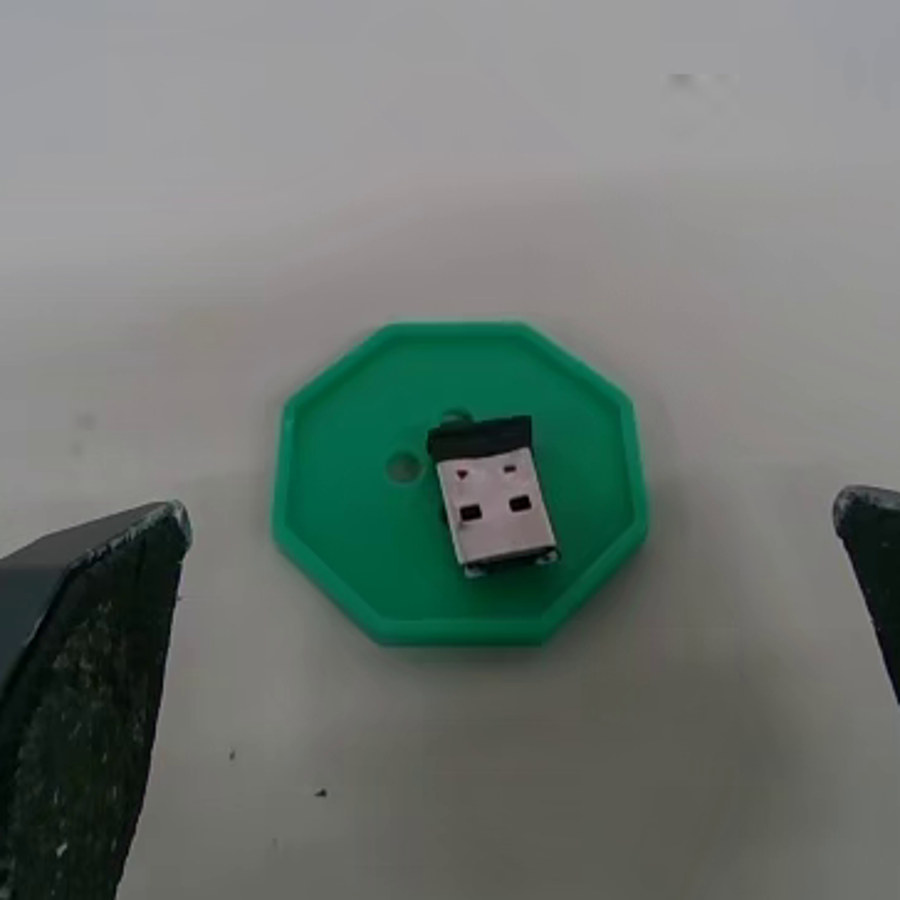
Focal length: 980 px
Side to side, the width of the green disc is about 46 millimetres.
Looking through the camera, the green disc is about 121 millimetres away.
